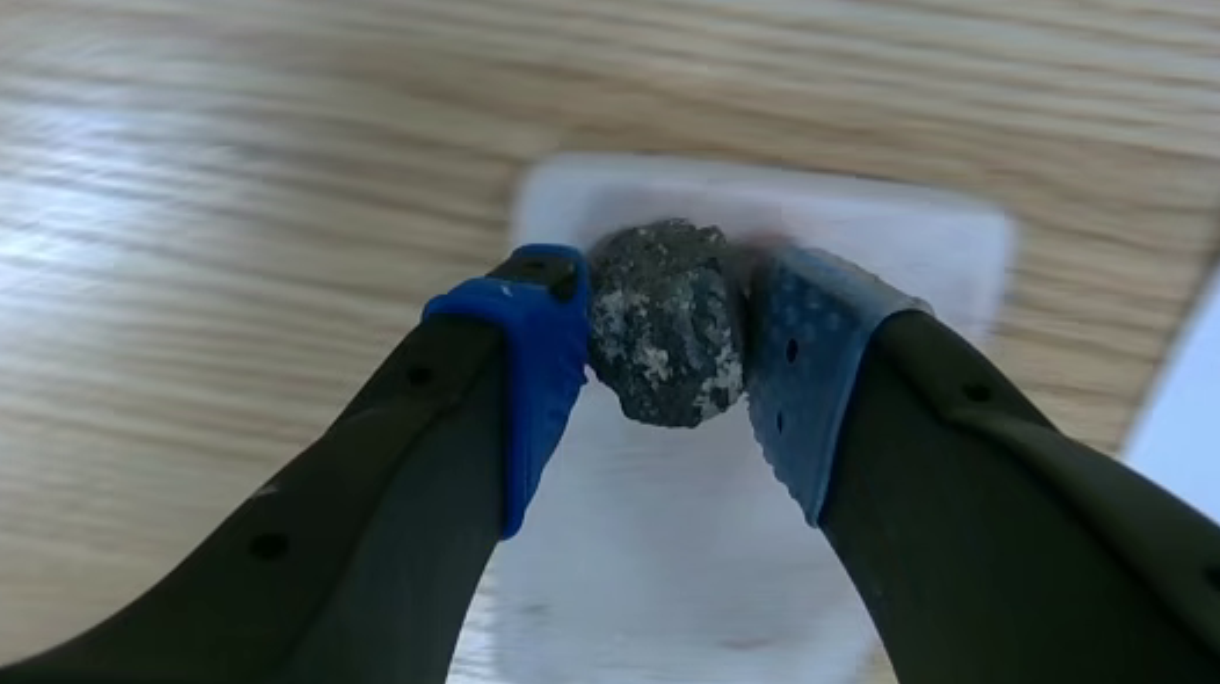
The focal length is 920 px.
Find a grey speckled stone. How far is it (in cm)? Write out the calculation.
Position in the image: (669, 323)
Edge pixels: (590, 323), (743, 323)
Size in pixels = 743 − 590 = 153 px
Real size ≈ 2.2 cm
Depth = focal length × real size / size in pixels = 920 × 2.2 / 153 = 13.2 cm
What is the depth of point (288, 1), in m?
0.119
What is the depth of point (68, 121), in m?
0.132
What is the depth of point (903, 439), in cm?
10.1
